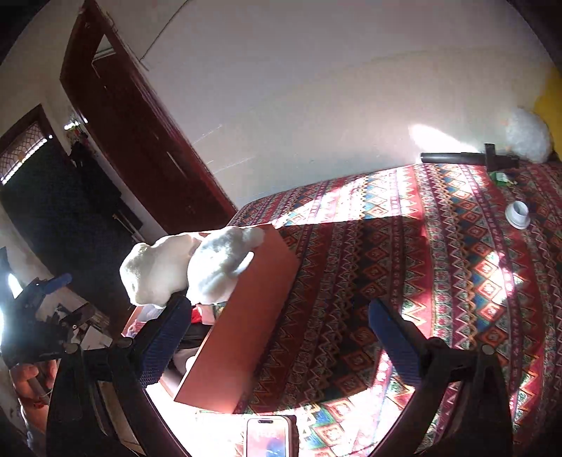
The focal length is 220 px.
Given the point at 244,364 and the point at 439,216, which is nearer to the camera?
the point at 244,364

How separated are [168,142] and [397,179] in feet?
6.040

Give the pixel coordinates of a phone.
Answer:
[268,438]

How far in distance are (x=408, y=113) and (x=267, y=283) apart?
58.1 centimetres

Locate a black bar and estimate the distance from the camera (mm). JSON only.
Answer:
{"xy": [453, 158], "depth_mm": 412}

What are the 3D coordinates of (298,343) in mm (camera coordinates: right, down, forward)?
(31, 173, 308)

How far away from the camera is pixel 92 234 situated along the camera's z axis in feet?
5.634

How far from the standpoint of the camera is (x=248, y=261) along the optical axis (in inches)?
13.20

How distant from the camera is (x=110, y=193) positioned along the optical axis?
62.76 inches

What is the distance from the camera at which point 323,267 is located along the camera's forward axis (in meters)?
0.400

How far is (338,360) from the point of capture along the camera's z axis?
25.8cm

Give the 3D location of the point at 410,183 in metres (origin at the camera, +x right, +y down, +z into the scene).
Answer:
(0.313, -0.117, 0.440)

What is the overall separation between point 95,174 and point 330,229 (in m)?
2.106

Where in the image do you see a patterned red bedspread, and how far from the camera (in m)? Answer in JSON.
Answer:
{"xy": [404, 266], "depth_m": 0.311}

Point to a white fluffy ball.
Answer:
[526,135]

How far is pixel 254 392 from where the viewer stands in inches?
10.64

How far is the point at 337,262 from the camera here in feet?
1.287

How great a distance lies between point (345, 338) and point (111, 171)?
193.8 centimetres

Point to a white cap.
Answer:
(518, 214)

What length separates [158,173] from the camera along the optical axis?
62.68 inches

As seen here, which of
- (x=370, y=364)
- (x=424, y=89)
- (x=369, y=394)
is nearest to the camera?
(x=369, y=394)

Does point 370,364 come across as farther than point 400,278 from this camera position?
No
